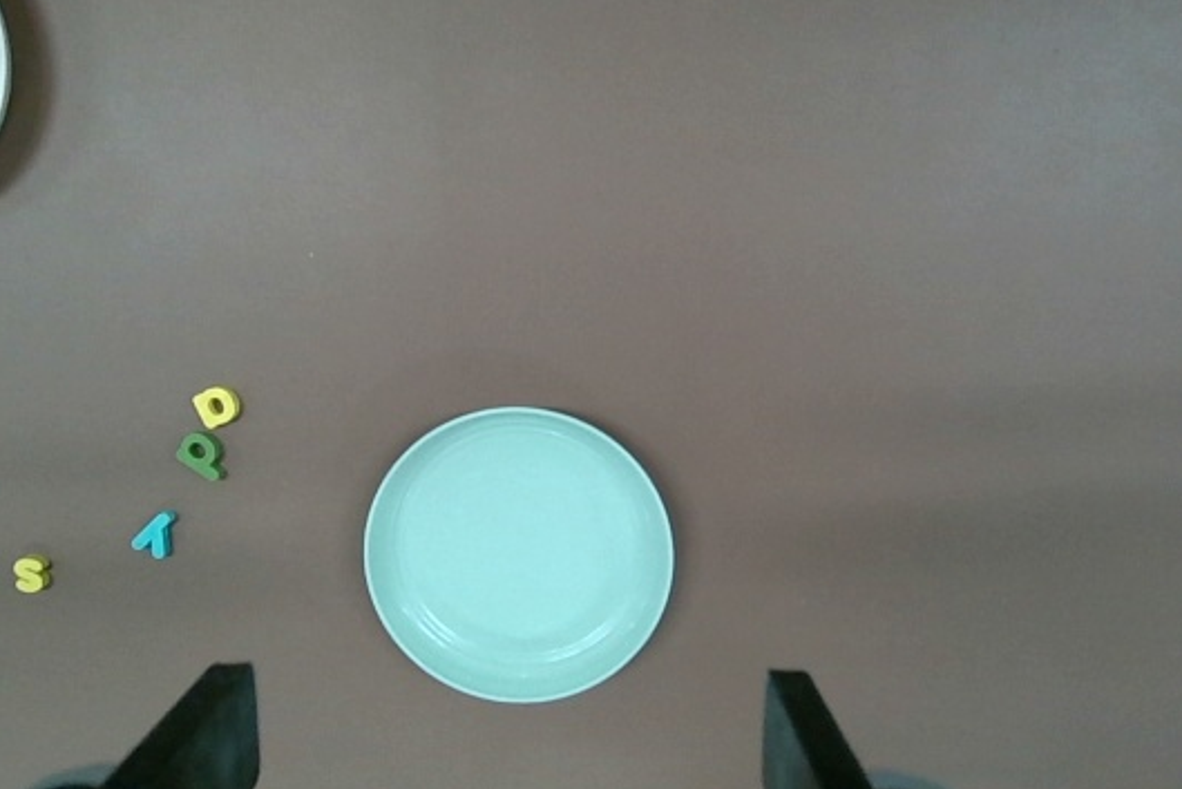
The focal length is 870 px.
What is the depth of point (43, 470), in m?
0.585
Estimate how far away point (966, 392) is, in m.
0.547
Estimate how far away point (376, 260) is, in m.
0.551
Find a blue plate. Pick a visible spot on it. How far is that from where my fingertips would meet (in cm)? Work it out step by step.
Where the fingertips would meet: pixel (518, 689), depth ≈ 16.4 cm
Blue plate: pixel (517, 528), depth ≈ 57.0 cm
Forward = object depth - fingertip depth = 57.0 - 16.4 = 40.6 cm
Right of the fingertips ≈ -2.7 cm
Down from the fingertips ≈ 4.2 cm
Distance = sqrt(forward^2 + right^2 + down^2) = sqrt(40.6^2 + (-2.7)^2 + 4.2^2) = 40.9 cm
